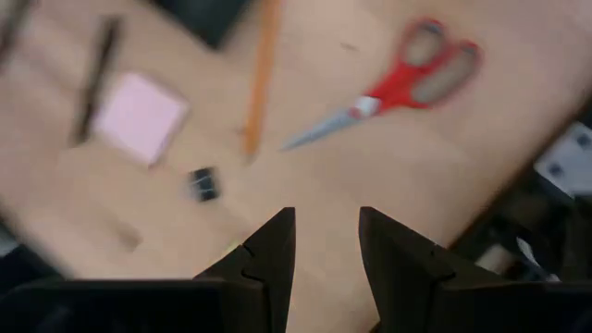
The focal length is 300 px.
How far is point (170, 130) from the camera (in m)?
0.314
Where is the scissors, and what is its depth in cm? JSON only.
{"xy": [398, 83], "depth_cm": 27.7}
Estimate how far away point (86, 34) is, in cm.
31.6
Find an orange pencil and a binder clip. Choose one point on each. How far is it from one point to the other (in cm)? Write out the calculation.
Orange pencil: pixel (259, 75), depth ≈ 29.9 cm
Binder clip: pixel (204, 183), depth ≈ 31.0 cm
Offset across the image ≈ 12.3 cm
Depth offset = 31.0 − 29.9 = 1.1 cm
Straight-line distance = √(offset across the image² + depth offset²) = √(12.3² + 1.1²) = 12.3 cm
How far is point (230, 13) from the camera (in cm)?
29.3
